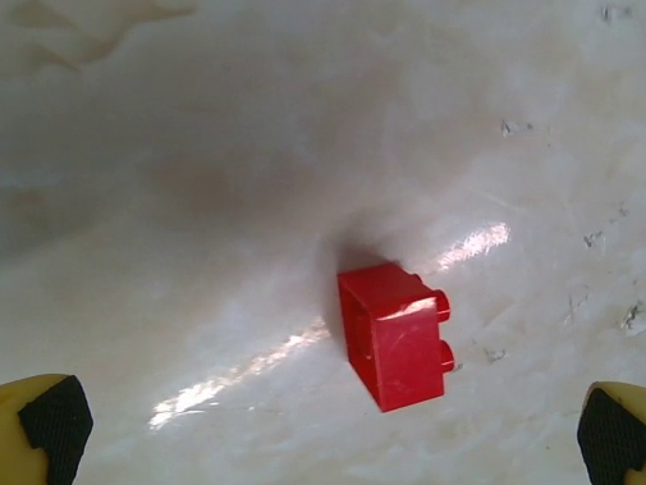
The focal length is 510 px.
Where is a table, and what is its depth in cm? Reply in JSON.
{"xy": [184, 103], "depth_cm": 13.9}
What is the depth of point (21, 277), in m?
0.137
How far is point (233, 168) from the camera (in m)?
0.146
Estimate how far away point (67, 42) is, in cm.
12.9
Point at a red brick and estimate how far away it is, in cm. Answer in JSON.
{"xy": [394, 337], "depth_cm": 13.4}
